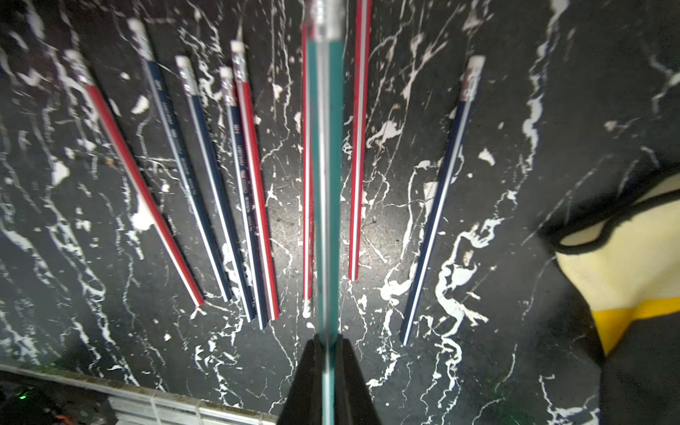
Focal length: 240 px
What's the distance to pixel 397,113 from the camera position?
~5.5 in
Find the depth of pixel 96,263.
~8.7 in
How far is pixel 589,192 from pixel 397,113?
~4.8 in
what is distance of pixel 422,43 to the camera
~5.0 in
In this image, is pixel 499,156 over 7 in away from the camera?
no
